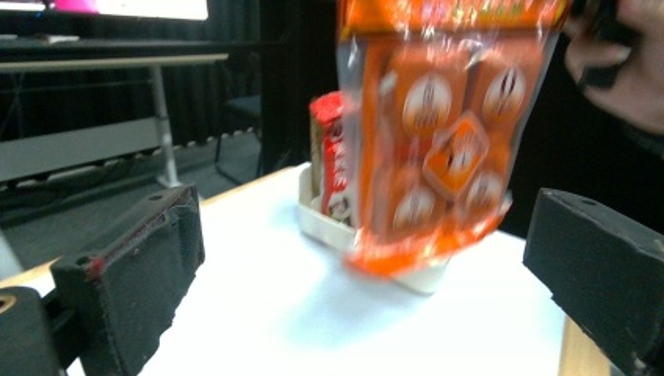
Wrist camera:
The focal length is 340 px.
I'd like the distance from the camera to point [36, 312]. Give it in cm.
5.1
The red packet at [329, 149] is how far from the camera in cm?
42.6
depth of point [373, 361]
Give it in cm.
32.3
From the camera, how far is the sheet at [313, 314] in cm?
36.9
